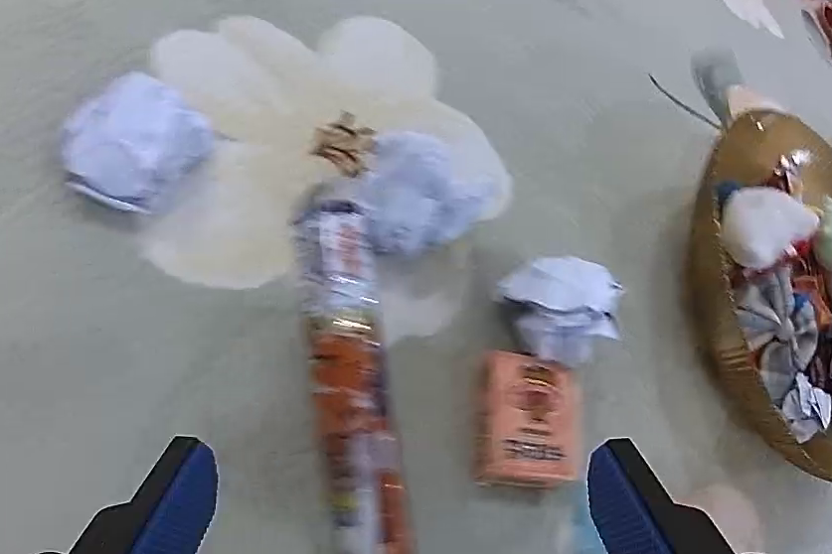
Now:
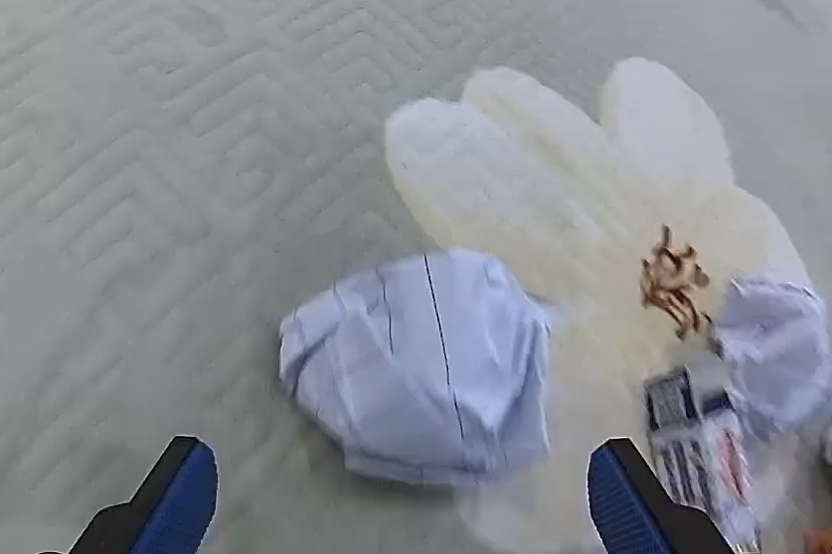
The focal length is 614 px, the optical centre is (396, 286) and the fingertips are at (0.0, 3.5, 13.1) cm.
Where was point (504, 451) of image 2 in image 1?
[164, 195]
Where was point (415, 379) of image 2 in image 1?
[109, 135]
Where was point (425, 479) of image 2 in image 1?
[114, 206]
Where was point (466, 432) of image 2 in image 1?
[136, 172]
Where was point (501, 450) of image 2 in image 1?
[160, 192]
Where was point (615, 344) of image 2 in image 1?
[280, 172]
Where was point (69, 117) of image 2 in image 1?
out of view
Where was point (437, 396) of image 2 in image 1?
[121, 144]
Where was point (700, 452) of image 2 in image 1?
[319, 233]
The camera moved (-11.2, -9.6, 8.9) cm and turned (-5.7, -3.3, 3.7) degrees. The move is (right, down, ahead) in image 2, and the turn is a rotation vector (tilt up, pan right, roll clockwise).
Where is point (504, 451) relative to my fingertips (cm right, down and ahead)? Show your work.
In image 1: (164, 195)
Lens distortion: too large to triangulate
Depth by eye: about 14.2 cm
Right of the camera = (x - centre x) * depth / focal length = (504 - 396) * 14.2 / 614 = 2.5 cm
Down from the camera = (y - centre y) * depth / focal length = (451 - 286) * 14.2 / 614 = 3.8 cm
Offset = (right, down, depth) - fingertips = (2.5, 3.8, 14.2) - (0.0, 3.5, 13.1) = (2.5, 0.3, 1.1) cm
Between the fingers? maybe
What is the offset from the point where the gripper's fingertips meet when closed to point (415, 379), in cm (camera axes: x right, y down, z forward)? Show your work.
In image 1: (109, 135)
Lens distortion: too large to triangulate
Depth by eye: about 13.2 cm
Right of the camera = (x - centre x) * depth / focal length = (415 - 396) * 13.2 / 614 = 0.4 cm
Down from the camera = (y - centre y) * depth / focal length = (379 - 286) * 13.2 / 614 = 2.0 cm
Offset = (right, down, depth) - fingertips = (0.4, 2.0, 13.2) - (0.0, 3.5, 13.1) = (0.4, -1.5, 0.1) cm
Between the fingers? maybe
